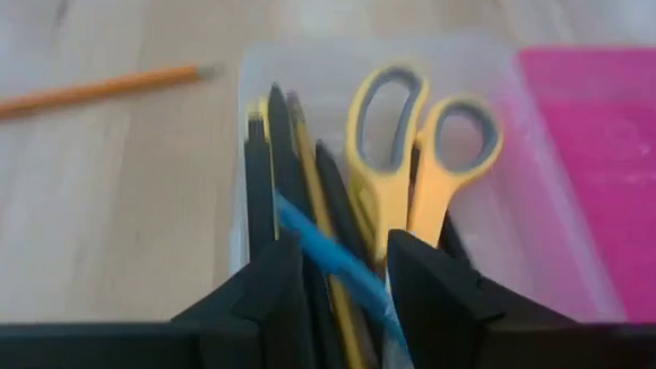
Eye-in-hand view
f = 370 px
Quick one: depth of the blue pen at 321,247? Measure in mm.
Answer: Close to 145 millimetres.
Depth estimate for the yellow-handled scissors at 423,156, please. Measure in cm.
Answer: The yellow-handled scissors at 423,156 sits about 17.0 centimetres away.
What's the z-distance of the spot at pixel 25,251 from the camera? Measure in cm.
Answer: Maybe 15.4 centimetres.
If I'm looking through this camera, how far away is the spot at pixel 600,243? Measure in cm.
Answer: Somewhere near 18.4 centimetres.
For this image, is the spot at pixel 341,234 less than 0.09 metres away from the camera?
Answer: no
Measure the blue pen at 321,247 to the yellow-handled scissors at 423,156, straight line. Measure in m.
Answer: About 0.064 metres apart.
